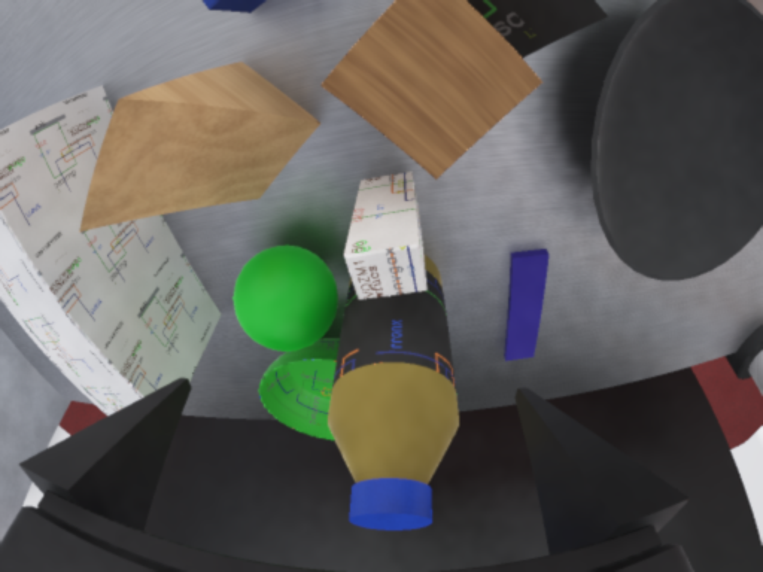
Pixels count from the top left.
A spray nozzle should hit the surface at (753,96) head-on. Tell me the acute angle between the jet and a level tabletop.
54 deg.

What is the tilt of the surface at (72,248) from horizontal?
90 deg.

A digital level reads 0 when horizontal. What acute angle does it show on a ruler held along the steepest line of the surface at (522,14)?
53 deg.

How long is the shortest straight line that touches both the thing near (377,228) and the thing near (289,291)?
3 centimeters.

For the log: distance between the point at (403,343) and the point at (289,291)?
6 centimeters.

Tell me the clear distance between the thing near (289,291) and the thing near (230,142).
3 centimeters.

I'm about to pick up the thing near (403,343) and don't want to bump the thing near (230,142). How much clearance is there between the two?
7 centimeters.

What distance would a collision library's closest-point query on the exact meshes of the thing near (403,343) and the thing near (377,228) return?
2 centimeters.

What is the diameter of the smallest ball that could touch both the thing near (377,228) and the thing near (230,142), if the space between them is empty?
3 centimeters.

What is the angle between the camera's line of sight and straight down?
39 deg.

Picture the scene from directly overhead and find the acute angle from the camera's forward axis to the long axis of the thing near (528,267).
14 deg.

